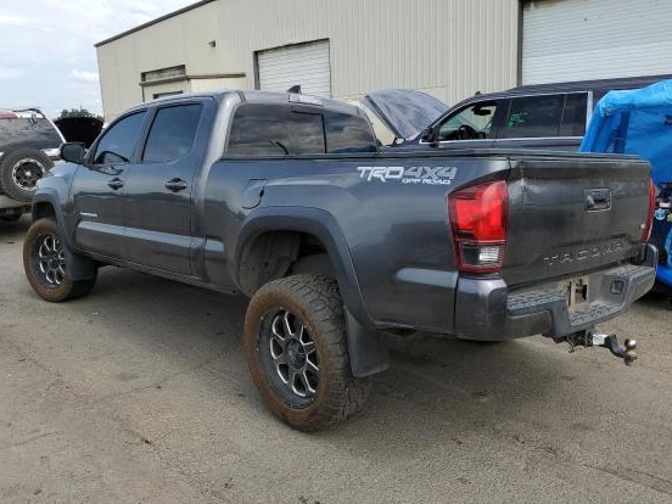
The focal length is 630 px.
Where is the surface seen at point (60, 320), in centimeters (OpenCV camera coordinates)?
(-244, 61, 553)

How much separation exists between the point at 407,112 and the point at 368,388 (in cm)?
629

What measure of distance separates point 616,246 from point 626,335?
6.23ft

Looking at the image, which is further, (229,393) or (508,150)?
(229,393)

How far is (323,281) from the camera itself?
11.0 ft

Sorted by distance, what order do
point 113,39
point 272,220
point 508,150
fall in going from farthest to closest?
point 113,39, point 272,220, point 508,150

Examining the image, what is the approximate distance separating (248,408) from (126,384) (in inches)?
37.0

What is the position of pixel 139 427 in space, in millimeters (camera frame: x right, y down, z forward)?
(-1096, 981, 3476)

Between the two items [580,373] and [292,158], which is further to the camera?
[580,373]

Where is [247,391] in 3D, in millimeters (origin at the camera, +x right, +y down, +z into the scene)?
(-559, 883, 3951)

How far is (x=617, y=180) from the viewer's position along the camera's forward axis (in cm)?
328

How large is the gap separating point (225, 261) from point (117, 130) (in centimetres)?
211

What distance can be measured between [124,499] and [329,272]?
1.54m

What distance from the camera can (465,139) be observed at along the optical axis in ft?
27.0

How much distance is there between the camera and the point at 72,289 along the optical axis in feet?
19.4

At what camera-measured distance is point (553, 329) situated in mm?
2851

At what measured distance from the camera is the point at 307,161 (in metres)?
3.33

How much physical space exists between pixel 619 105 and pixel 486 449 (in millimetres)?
3693

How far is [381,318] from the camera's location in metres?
2.94

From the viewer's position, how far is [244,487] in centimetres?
288

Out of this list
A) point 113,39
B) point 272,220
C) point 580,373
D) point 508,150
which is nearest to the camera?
point 508,150

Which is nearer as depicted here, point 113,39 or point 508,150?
point 508,150

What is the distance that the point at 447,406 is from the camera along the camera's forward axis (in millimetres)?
3710
